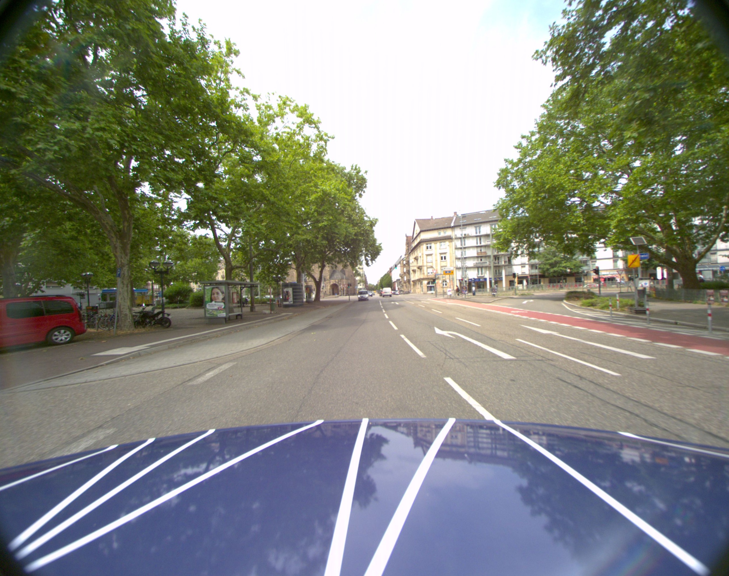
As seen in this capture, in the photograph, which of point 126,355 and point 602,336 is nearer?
point 126,355

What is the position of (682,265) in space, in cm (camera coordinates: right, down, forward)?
(2591, -209, 2097)

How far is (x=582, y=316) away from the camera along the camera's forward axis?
12.7 metres

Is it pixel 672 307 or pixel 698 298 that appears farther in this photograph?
pixel 698 298

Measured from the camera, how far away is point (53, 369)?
6.32 meters

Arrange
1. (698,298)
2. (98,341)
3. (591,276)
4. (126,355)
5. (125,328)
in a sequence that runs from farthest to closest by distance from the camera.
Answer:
(591,276), (698,298), (125,328), (98,341), (126,355)

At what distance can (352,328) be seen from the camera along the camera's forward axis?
12.3 m

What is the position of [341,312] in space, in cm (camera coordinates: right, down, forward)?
(-217, 195, 2273)

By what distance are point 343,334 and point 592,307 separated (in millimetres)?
16087

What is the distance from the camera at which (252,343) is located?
9345 mm

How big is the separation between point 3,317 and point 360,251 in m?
36.5

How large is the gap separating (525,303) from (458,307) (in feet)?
22.5

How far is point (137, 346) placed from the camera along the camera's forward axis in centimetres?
883

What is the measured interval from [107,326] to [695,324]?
84.6 ft

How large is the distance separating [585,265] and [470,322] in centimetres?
6861

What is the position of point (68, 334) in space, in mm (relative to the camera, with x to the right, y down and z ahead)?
(-10886, 1587, 9367)

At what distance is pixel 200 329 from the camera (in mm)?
13172

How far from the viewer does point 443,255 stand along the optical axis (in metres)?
72.4

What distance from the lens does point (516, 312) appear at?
49.8ft

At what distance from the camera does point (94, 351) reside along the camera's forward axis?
26.8 feet

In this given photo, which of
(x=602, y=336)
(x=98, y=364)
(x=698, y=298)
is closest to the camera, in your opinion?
(x=98, y=364)

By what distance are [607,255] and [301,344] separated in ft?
259

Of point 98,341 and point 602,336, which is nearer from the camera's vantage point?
point 602,336
